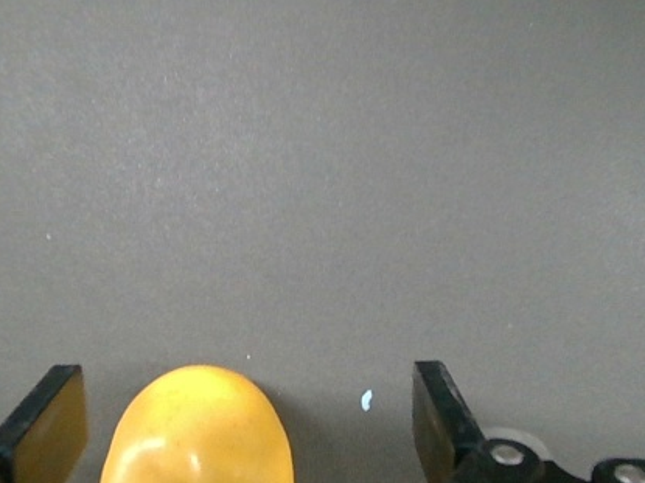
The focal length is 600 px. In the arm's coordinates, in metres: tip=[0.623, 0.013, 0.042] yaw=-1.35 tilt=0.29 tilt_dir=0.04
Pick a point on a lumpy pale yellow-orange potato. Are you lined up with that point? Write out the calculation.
Lumpy pale yellow-orange potato: pixel (196, 460)
Spot straight below the gripper: (252, 396)
Offset right in the image ≈ -0.014 m
Offset up in the image ≈ -0.014 m
Image right, in the arm's axes = (cos(yaw), sin(yaw)) = (cos(-1.35), sin(-1.35)) = (0.219, -0.976)
Image up, in the arm's axes = (-sin(yaw), cos(yaw)) = (0.976, 0.219)
Move = offset right × image right + offset up × image up = -0.014 × (0.219, -0.976) + (-0.014) × (0.976, 0.219) = (-0.017, 0.011) m
Target = tip + move = (0.623, 0.013) + (-0.017, 0.011) = (0.606, 0.024) m
Length of the move = √((-0.017)² + 0.011²) = 0.02025 m
Lined up (within 0.02 m)? 0.02025 ≥ 0.02, so no
